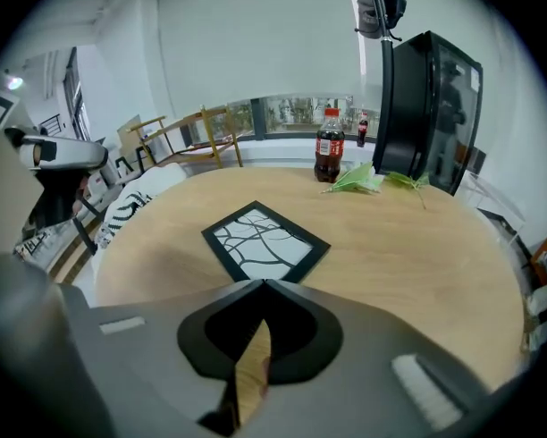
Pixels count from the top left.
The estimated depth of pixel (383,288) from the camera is 117 mm.
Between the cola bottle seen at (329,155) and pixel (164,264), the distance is 351 mm.
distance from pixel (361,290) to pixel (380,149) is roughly 689 mm
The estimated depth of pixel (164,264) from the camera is 162 mm.
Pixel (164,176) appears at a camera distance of 655 mm.
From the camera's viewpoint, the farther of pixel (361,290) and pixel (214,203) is pixel (214,203).
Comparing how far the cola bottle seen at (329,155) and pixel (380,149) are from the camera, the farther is pixel (380,149).
